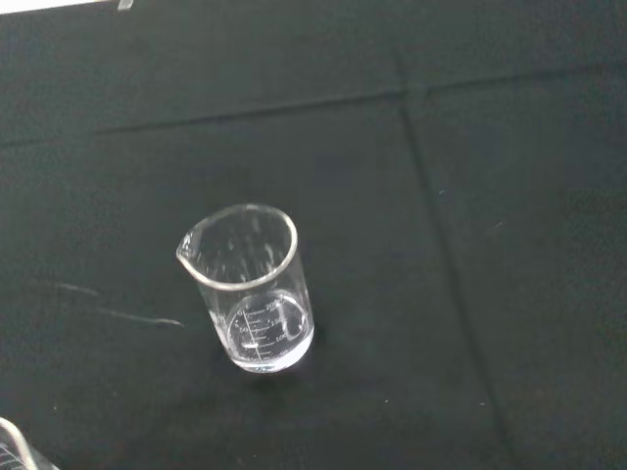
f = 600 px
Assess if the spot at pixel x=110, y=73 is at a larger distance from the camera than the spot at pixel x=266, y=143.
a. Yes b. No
a.
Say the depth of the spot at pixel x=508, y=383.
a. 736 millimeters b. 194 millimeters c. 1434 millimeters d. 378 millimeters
d.
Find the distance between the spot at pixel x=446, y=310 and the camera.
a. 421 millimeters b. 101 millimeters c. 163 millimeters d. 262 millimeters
a.
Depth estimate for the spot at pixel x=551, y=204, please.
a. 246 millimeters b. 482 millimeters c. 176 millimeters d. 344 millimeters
b.
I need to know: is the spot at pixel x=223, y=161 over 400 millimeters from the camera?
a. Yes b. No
a.
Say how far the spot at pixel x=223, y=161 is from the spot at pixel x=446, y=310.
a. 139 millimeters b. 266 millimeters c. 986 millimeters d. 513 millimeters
b.
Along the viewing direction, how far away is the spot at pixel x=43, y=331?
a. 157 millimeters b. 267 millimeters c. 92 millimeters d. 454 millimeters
d.
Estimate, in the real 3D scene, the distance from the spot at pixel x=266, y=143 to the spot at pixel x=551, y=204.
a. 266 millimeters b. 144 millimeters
a.
